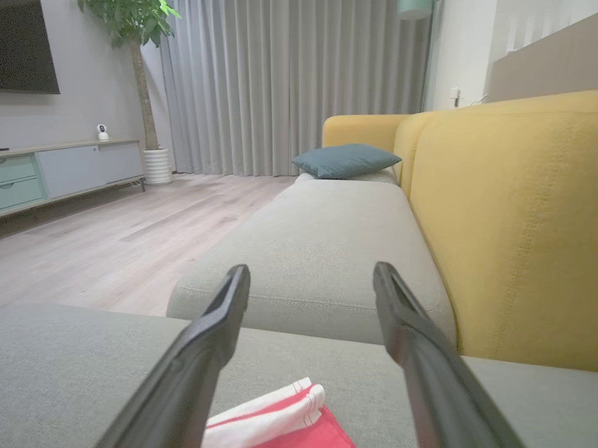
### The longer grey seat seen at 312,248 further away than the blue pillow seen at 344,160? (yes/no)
no

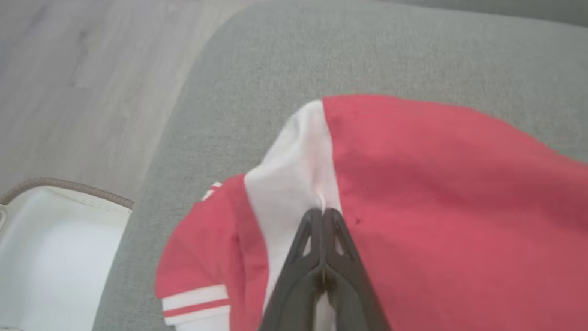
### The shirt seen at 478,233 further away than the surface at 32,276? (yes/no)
no

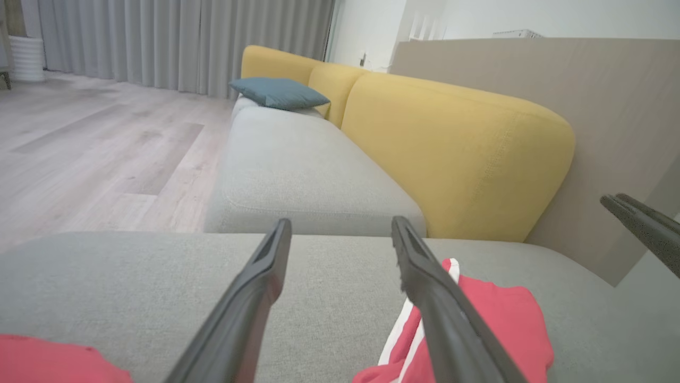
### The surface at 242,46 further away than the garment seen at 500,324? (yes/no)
yes

